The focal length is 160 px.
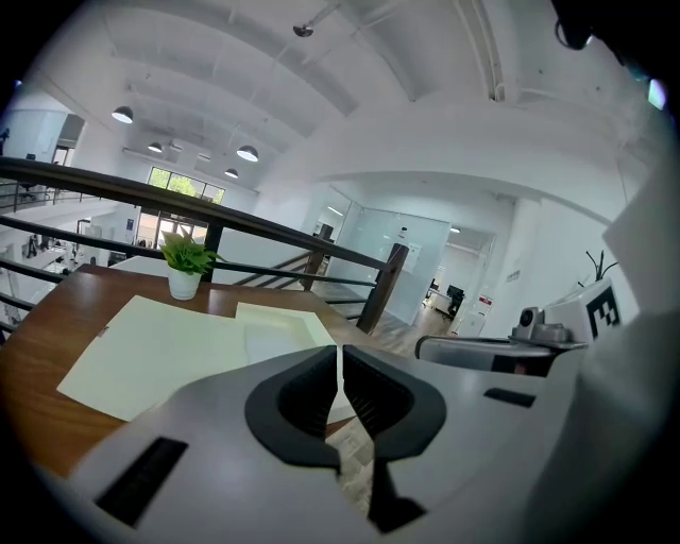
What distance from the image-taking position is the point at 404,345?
223.2 centimetres

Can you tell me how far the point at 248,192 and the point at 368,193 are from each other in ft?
13.699

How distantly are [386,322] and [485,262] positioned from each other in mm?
2312

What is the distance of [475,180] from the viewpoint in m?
1.217

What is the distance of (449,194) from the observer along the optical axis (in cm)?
282.1

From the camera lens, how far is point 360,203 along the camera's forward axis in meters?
4.473

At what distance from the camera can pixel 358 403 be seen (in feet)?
0.277

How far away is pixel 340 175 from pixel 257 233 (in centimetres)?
248.8

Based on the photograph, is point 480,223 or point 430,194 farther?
point 430,194

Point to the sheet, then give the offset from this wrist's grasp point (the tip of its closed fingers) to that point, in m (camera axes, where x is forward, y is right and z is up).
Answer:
(270, 343), offset (0.258, -0.181, -0.135)

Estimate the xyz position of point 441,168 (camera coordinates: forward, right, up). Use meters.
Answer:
(1.418, 1.133, 1.120)

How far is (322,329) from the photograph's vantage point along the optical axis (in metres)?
0.431

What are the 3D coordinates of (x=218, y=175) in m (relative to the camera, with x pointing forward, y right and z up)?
(4.271, -4.115, 3.224)

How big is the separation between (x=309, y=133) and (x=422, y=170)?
332.5cm

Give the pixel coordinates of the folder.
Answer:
(160, 345)

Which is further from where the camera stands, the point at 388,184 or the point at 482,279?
the point at 388,184

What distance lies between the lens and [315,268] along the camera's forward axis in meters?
2.729

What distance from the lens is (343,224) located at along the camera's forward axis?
439.7cm

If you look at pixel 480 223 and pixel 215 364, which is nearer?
pixel 215 364
